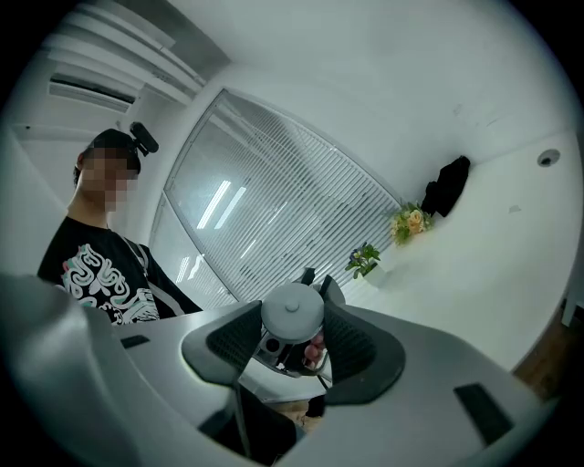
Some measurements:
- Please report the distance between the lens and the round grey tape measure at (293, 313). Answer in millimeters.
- 89 millimeters.
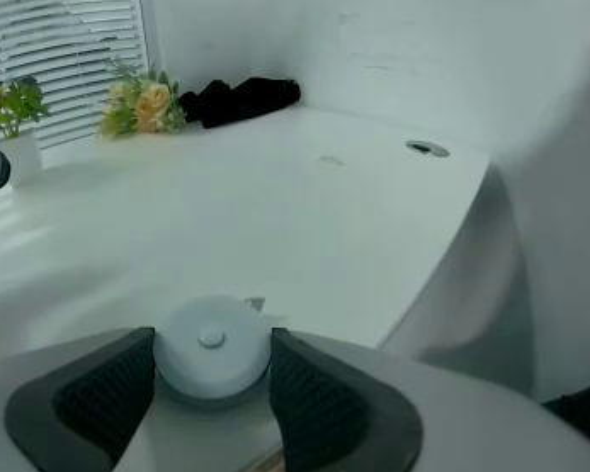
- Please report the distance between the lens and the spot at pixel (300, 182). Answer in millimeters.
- 263 millimeters.
